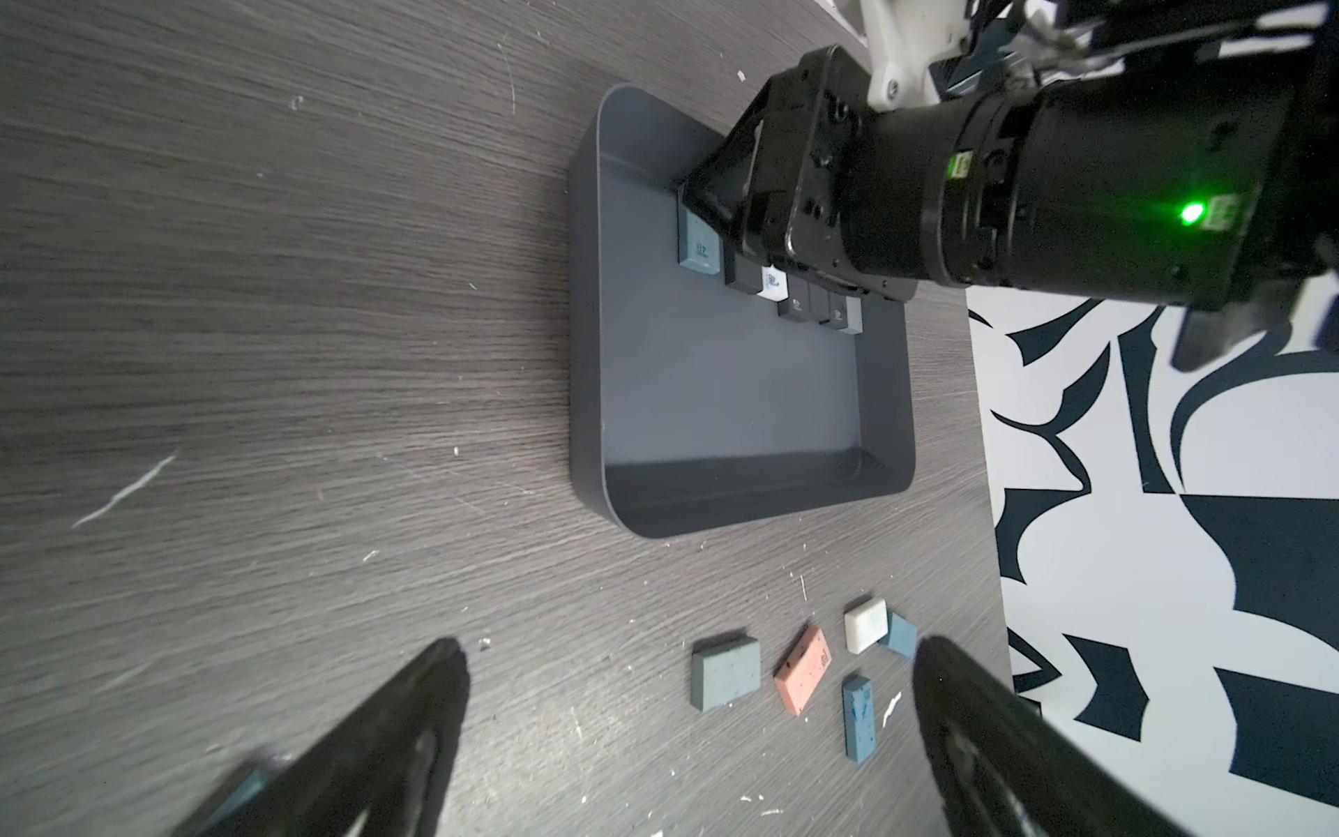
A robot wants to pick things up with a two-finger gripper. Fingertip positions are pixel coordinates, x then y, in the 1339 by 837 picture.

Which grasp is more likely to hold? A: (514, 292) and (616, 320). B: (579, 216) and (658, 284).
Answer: A

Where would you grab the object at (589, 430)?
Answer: [[520, 321], [612, 342]]

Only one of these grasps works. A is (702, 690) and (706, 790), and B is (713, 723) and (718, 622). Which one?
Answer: B

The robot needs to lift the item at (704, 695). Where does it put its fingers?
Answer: [[723, 621], [723, 717]]

